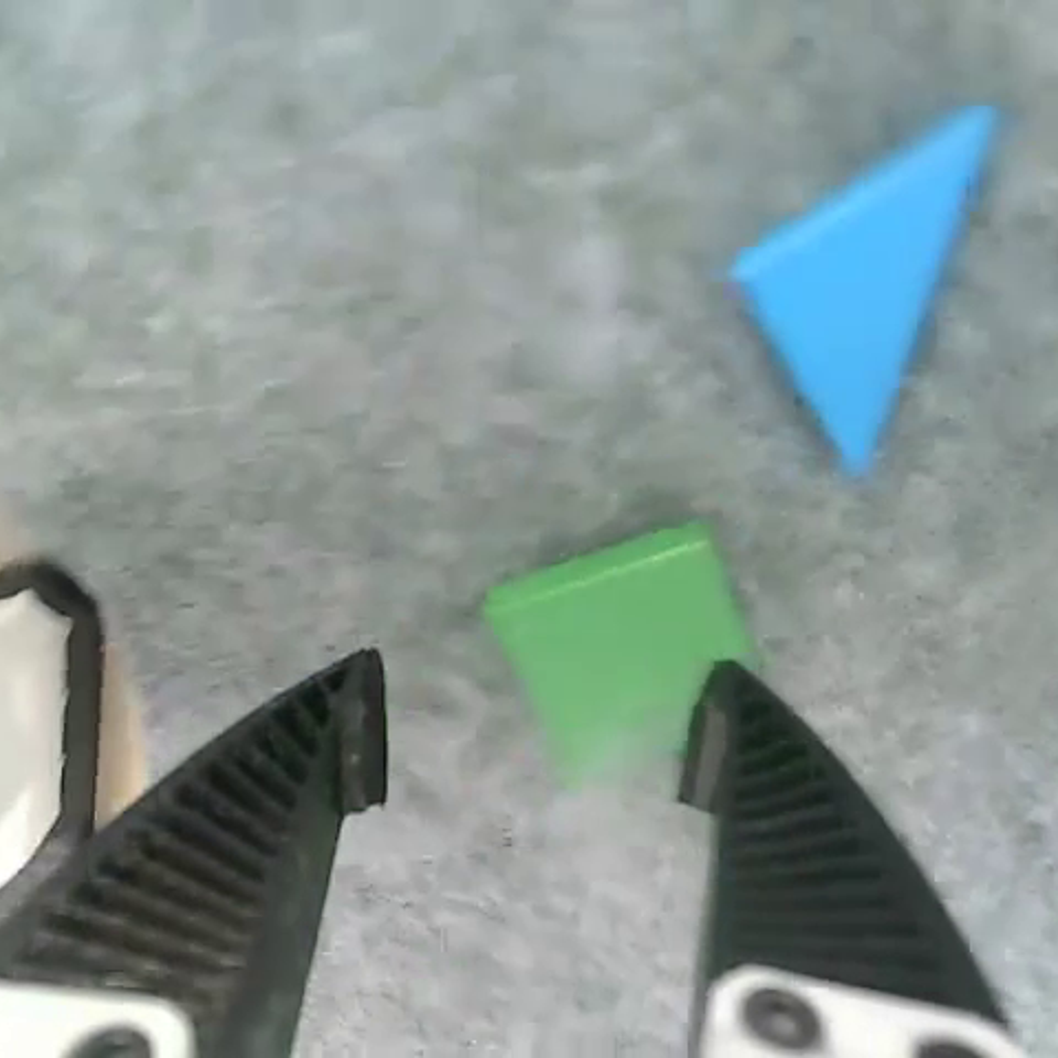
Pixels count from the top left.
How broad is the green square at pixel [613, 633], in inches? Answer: Probably around 1.4 in.
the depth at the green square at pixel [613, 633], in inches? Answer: Estimated at 6.1 in.
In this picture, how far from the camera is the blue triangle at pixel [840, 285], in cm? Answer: That's 12.9 cm.
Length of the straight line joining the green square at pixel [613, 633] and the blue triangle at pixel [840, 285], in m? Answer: That's roughly 0.060 m.
